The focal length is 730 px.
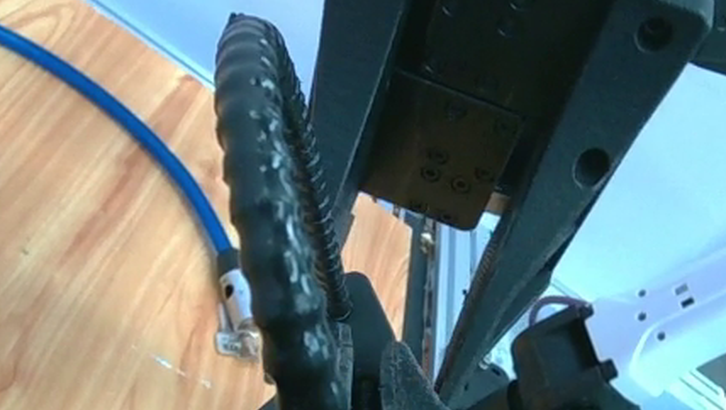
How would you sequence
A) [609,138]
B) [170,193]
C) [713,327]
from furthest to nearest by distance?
[170,193] > [713,327] > [609,138]

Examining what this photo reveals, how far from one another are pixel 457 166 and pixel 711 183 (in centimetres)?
64.8

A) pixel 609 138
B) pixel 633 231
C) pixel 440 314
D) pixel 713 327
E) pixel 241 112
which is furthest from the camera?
pixel 633 231

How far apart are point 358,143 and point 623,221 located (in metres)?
0.686

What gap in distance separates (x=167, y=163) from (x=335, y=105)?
400 millimetres

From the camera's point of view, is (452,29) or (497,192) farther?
(497,192)

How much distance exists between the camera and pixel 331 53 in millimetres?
181

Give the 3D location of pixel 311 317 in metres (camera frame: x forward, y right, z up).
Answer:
(0.066, -0.005, -0.010)

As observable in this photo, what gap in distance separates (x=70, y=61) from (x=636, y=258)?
0.624 m

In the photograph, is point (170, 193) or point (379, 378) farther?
point (170, 193)

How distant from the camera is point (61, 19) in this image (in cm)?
59.6

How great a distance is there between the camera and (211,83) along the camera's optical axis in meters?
0.733

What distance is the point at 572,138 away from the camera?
17.5 centimetres

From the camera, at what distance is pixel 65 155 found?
50.6 centimetres

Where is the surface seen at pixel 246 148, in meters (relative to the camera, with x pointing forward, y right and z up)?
(0.072, -0.011, 0.005)

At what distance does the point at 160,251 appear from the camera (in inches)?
19.89

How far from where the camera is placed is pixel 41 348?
403 millimetres

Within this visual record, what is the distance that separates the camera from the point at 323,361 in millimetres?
66

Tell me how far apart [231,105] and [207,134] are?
0.561m

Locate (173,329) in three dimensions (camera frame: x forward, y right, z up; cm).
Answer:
(46.9, -12.2, -8.1)

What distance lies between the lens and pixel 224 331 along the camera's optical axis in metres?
0.493

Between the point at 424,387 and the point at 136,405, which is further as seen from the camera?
the point at 136,405

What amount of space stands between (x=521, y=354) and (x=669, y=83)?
14.95 inches
